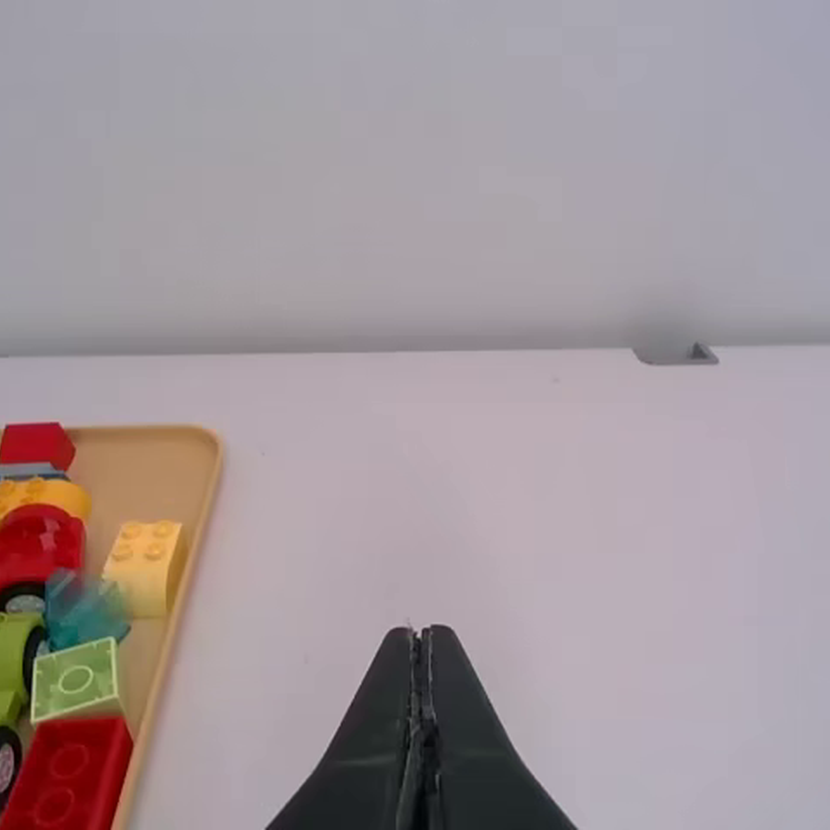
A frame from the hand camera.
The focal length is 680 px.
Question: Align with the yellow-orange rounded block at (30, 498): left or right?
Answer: left

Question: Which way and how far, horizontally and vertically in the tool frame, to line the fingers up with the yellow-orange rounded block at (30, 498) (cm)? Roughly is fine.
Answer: 21 centimetres left, 13 centimetres down

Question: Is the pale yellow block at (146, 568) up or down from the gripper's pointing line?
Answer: down

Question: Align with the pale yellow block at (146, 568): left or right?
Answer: left

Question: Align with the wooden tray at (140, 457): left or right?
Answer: left

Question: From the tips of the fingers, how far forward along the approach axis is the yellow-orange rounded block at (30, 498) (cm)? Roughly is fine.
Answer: 24 centimetres

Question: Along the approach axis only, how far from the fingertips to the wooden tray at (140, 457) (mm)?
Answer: 312 millimetres

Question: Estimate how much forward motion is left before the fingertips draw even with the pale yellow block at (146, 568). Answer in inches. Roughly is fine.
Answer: 8 inches

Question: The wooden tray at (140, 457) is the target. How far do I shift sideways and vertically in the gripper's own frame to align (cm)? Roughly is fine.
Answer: 18 centimetres left, 14 centimetres down

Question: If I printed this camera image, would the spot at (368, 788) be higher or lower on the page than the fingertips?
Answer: lower

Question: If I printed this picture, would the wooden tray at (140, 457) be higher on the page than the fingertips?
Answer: yes

